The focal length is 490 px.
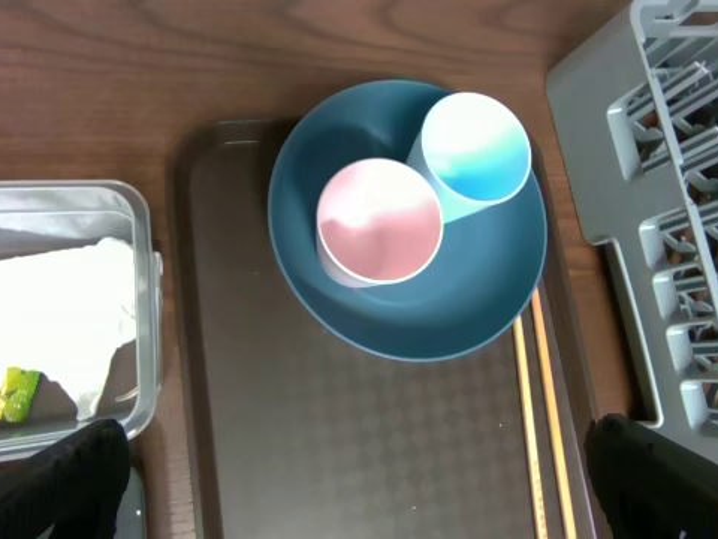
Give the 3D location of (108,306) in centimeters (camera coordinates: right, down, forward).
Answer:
(-15.9, 2.3, 30.8)

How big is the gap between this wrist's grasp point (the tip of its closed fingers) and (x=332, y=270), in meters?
0.218

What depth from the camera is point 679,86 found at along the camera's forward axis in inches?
14.84

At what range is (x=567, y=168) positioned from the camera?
0.427 metres

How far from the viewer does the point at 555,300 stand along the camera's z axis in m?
0.396

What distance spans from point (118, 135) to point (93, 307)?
130 millimetres

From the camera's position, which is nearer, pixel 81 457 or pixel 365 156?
pixel 81 457

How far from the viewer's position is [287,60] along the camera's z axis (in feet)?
1.292

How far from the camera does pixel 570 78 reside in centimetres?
41.2

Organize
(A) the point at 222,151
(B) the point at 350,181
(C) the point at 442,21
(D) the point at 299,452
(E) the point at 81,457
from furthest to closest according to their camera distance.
(C) the point at 442,21 > (A) the point at 222,151 > (D) the point at 299,452 > (B) the point at 350,181 > (E) the point at 81,457

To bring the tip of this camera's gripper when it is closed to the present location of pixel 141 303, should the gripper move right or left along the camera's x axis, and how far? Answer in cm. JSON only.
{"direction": "left", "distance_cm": 11.0}

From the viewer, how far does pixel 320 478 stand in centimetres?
33.5

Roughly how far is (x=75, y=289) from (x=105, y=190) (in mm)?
94

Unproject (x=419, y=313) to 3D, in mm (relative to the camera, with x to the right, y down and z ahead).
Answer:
(46, 33, 369)

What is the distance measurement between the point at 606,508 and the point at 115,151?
0.365m

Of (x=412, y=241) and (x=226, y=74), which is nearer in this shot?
(x=412, y=241)

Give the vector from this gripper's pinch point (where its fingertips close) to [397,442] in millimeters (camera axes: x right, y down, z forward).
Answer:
(28, 91, 255)

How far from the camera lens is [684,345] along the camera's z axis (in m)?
0.347

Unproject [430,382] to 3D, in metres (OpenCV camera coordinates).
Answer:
(0.053, 0.085, 0.364)

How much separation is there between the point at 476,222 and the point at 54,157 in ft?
1.033

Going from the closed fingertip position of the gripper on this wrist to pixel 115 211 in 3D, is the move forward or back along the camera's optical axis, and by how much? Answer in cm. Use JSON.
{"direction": "forward", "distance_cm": 17.6}

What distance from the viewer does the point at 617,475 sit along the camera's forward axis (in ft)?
0.281

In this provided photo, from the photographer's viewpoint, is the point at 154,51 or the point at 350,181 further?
the point at 154,51

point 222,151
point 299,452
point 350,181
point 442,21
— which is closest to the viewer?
point 350,181

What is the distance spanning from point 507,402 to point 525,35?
1.090ft

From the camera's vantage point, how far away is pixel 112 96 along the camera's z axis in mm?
357

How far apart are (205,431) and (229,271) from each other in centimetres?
11.0
